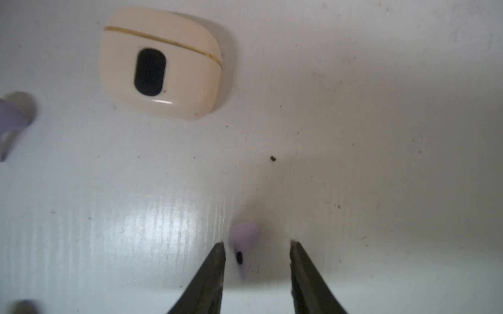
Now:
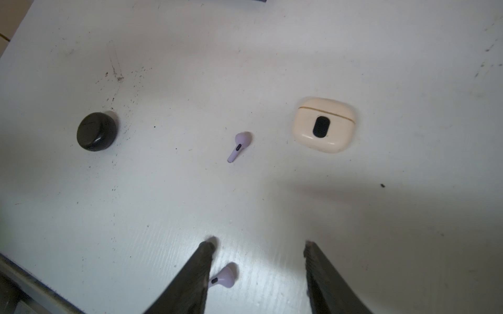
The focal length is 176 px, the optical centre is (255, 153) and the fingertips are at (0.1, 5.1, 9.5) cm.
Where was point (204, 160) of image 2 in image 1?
out of view
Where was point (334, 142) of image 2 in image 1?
[184, 101]
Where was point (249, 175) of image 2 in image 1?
[50, 179]
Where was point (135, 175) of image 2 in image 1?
out of view
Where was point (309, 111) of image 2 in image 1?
[123, 36]
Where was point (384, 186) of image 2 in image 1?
[274, 159]
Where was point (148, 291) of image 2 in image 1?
out of view
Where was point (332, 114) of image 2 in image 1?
[167, 42]
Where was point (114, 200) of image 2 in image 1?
out of view
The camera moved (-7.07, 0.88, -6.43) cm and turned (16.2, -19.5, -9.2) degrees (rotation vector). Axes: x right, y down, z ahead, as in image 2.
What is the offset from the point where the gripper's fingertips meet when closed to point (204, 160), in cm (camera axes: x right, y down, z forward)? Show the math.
Match in image 1: out of view, so can't triangulate
Depth by eye ~ 20.0 cm
Right of the camera = (x - centre x) * depth / focal length = (204 - 255) * 20.0 / 176 = -5.8 cm
Down from the camera = (y - centre y) * depth / focal length = (160 - 153) * 20.0 / 176 = 0.8 cm
From the fingertips = (right, down, depth) - fingertips = (-5.8, 0.8, 20.0) - (0.1, 5.1, 9.5) = (-5.9, -4.3, 10.5) cm
Is that point where the fingertips would close? no
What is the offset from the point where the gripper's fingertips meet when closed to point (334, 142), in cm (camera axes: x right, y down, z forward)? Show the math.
Match in image 1: (184, 101)
Lens distortion: small
With the camera's turn undone = (184, 101) rotated by (-16.2, 19.5, 9.2) degrees = (253, 149)
Shift in x = 253 - 334 = -81 px
Pixels from centre = 253 - 255 = -2 px
Depth = (focal length * move right - pixels from centre * move ahead) / shift = (176 * (-7.07) - (-2) * (-6.43)) / (-81) = (-1244.32 - 12.86) / (-81) = -1257.18 / (-81) = 15.5 cm
Right of the camera = (x - centre x) * depth / focal length = (334 - 255) * 15.5 / 176 = 7.0 cm
Down from the camera = (y - centre y) * depth / focal length = (142 - 153) * 15.5 / 176 = -1.0 cm
From the fingertips = (right, down, depth) - fingertips = (7.0, -1.0, 15.5) - (0.1, 5.1, 9.5) = (6.9, -6.1, 6.0) cm
Is that point where the fingertips would close? no
